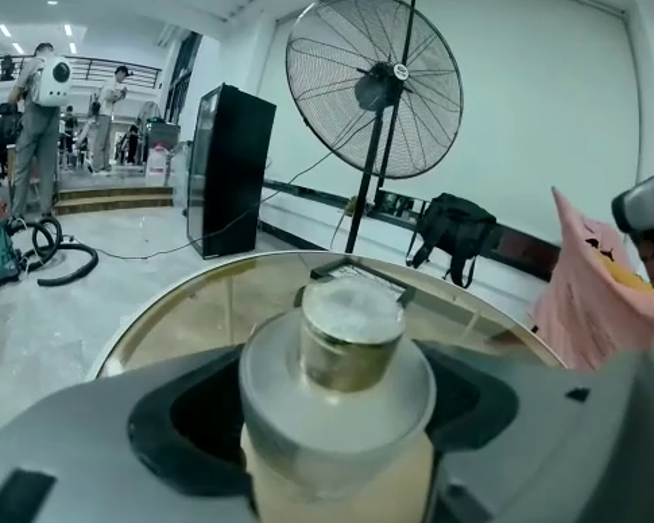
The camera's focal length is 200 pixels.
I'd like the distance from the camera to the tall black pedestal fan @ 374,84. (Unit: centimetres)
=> about 60.7 centimeters
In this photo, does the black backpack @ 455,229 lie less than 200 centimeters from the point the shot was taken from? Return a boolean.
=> true
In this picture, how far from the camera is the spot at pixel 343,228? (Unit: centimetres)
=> about 153.9 centimeters
